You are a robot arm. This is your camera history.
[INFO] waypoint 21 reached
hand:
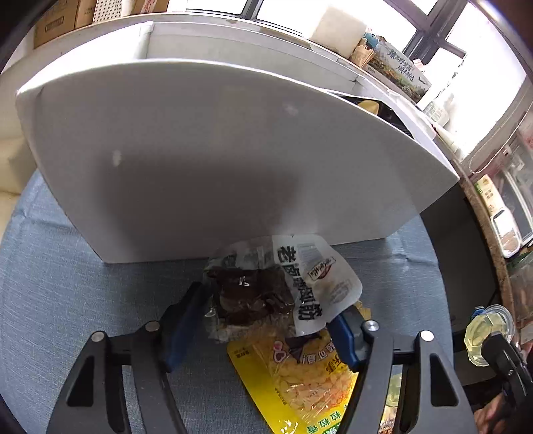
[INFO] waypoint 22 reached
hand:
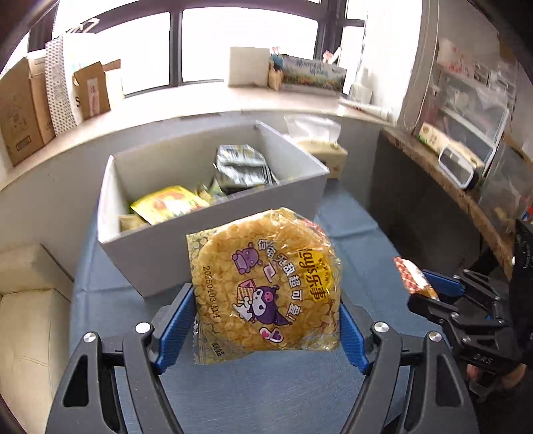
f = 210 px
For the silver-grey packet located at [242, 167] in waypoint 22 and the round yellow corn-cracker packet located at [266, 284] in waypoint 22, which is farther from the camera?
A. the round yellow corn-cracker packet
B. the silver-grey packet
B.

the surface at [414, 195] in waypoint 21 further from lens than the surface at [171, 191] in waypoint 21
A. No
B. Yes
B.

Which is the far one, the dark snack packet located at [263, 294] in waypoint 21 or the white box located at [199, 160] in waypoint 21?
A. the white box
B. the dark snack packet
B.

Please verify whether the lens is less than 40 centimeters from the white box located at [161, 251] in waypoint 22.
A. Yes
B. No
A.

